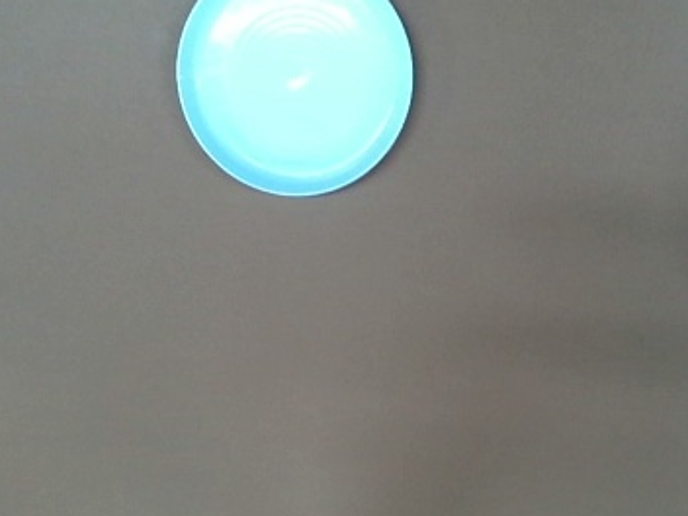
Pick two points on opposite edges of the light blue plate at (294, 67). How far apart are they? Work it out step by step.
Physical size ≈ 18.4 cm
Edges: (176, 73), (411, 73)
Size in pixels = 411 - 176 = 235 px
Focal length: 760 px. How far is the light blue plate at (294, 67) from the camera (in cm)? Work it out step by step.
Distance from the camera = focal length · physical size / size in pixels = 760 · 18.4 / 235 = 59.5 cm
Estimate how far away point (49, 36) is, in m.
0.61
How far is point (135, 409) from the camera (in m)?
0.69
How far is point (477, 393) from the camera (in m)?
0.67
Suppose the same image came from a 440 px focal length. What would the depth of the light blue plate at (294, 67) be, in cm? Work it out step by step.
Distance from the camera = focal length · physical size / size in pixels = 440 · 18.4 / 235 = 34.5 cm
